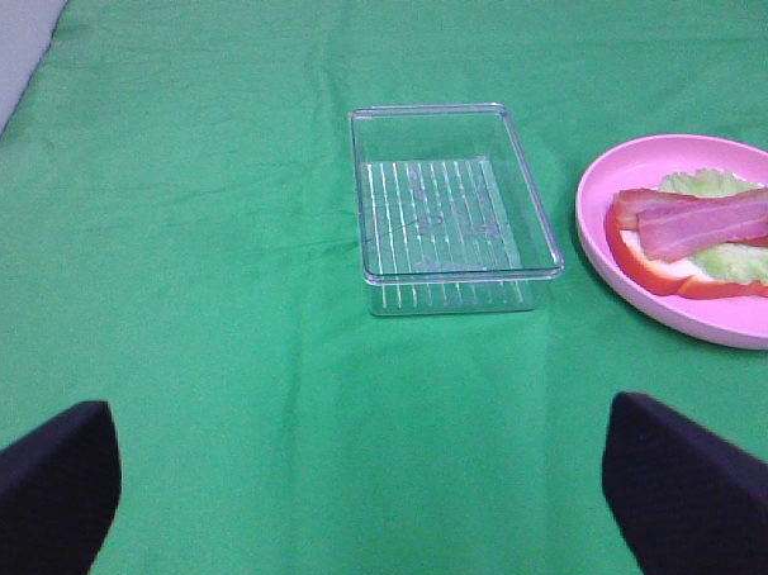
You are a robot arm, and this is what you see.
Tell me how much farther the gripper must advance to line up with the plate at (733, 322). About 29.1 cm.
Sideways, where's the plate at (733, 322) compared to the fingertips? 26.2 cm to the right.
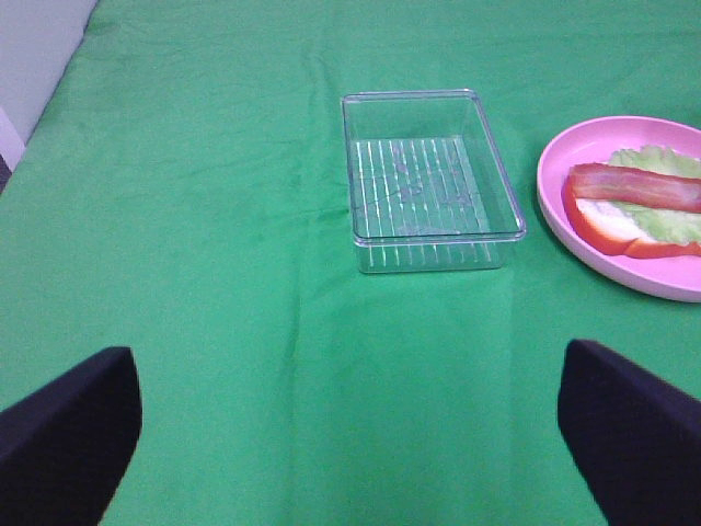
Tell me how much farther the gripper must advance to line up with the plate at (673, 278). About 29.0 cm.
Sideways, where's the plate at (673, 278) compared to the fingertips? 26.3 cm to the right.
